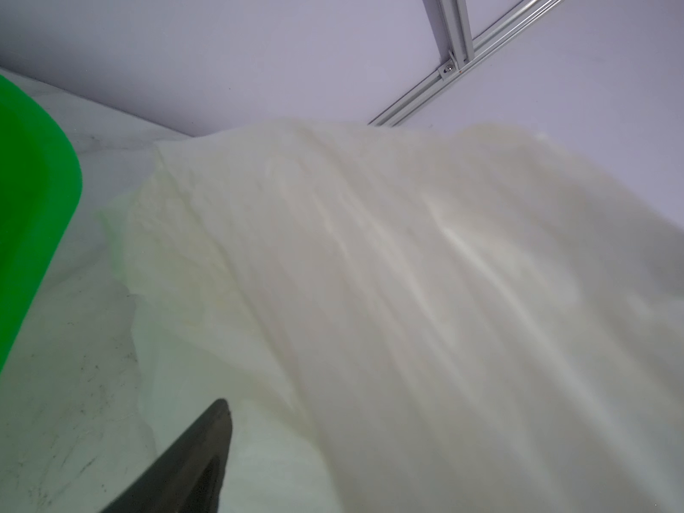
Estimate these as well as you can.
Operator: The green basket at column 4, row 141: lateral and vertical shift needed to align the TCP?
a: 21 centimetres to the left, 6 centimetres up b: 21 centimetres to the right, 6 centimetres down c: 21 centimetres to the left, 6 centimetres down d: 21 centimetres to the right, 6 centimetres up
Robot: a
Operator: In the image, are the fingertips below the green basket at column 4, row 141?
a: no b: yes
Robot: b
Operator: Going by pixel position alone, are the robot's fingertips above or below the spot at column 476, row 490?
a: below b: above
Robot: b
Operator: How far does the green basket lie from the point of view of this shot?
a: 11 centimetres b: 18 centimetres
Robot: b
